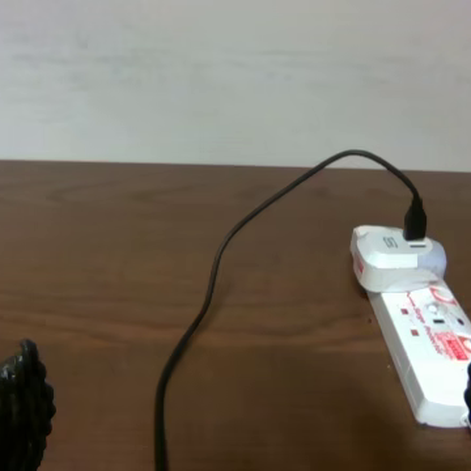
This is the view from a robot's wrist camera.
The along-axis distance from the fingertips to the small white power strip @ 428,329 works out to 0.175 m.
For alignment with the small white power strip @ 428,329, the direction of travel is right.
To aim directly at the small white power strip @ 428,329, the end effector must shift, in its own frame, down.
